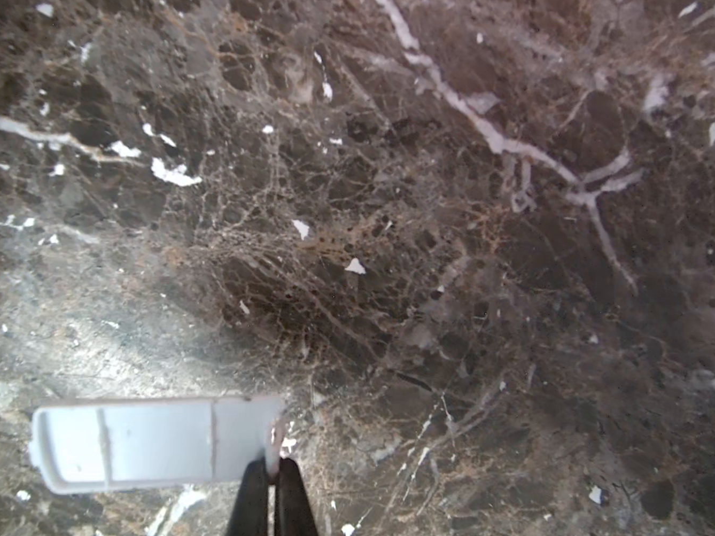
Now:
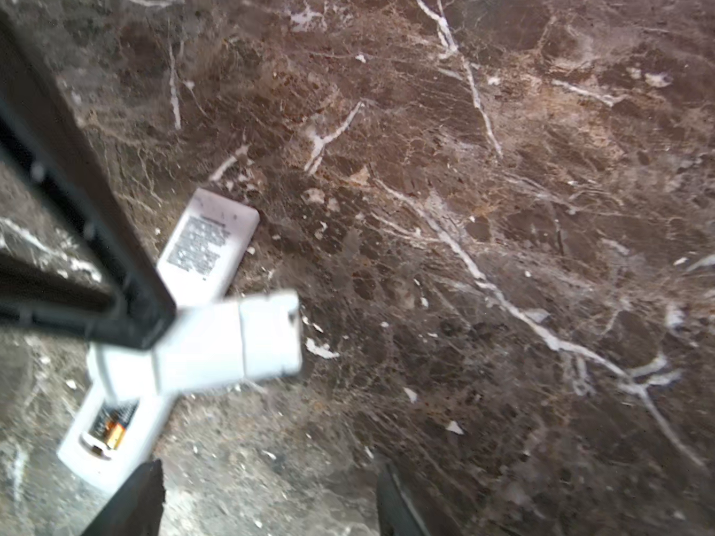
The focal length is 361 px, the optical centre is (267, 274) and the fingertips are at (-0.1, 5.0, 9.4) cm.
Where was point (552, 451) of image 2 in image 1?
[471, 284]
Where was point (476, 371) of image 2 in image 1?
[391, 189]
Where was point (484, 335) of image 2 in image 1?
[407, 137]
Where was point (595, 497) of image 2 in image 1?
[510, 331]
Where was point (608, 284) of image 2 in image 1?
[585, 50]
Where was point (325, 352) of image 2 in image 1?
[181, 177]
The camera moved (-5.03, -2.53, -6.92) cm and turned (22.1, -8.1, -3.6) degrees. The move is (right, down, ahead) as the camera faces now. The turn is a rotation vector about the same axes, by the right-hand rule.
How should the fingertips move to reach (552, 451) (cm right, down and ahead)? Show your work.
In image 1: (471, 284)
Lens distortion: small, but non-square pixels can throw off triangulation
Depth ≈ 19.9 cm
Right of the camera ≈ 15.8 cm
Down from the camera ≈ 9.2 cm
Offset = (right, down, depth) - fingertips = (15.8, 9.2, 19.9) - (-0.1, 5.0, 9.4) = (15.9, 4.2, 10.5) cm
If I closed now, would that point be between the fingertips? no
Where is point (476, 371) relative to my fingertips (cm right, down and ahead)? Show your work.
In image 1: (391, 189)
Lens distortion: small, but non-square pixels can throw off triangulation
Depth ≈ 21.5 cm
Right of the camera ≈ 12.5 cm
Down from the camera ≈ 5.4 cm
Offset = (right, down, depth) - fingertips = (12.5, 5.4, 21.5) - (-0.1, 5.0, 9.4) = (12.6, 0.4, 12.1) cm
If I closed now, would that point be between the fingertips? no
